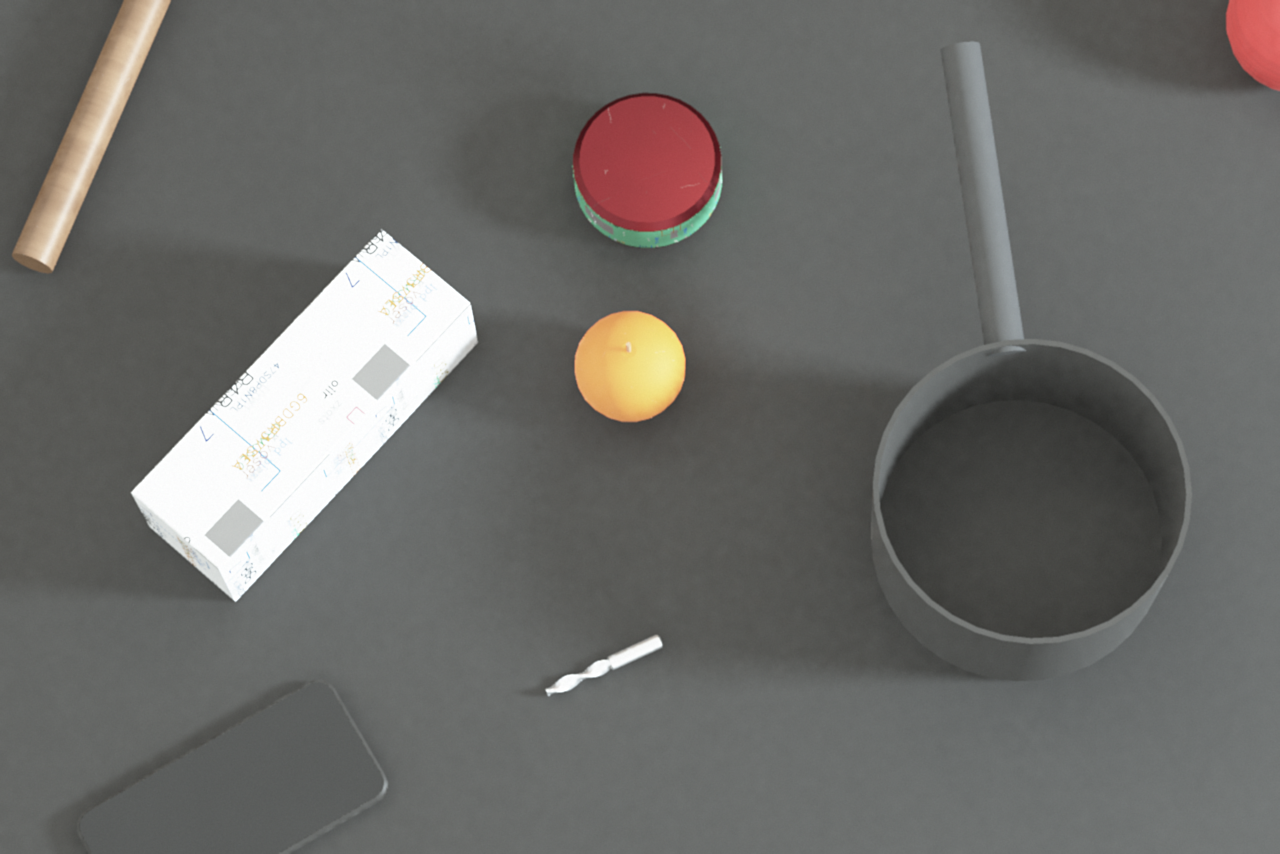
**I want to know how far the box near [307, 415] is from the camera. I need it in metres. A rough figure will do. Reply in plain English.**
The distance between the lens and the box near [307, 415] is 2.0 metres.

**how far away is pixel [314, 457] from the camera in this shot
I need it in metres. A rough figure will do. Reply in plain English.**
Looking through the camera, pixel [314, 457] is about 2.0 metres away.

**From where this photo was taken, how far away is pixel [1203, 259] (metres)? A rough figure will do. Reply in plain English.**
Judging by eye, pixel [1203, 259] is 2.1 metres from the camera.

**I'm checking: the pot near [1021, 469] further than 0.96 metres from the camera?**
Yep.

